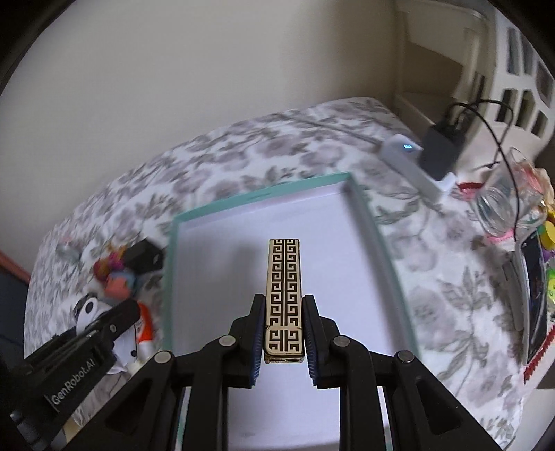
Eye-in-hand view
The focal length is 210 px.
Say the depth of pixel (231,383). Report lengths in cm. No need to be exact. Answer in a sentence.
From the viewpoint of this photo, pixel (231,383) is 6 cm away.

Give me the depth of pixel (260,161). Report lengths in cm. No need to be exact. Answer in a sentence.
The z-distance from the camera to pixel (260,161) is 31 cm.

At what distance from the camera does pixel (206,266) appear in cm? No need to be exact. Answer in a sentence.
As far as I can tell, pixel (206,266) is 24 cm from the camera.

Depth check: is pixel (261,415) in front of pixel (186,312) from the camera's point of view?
Yes.

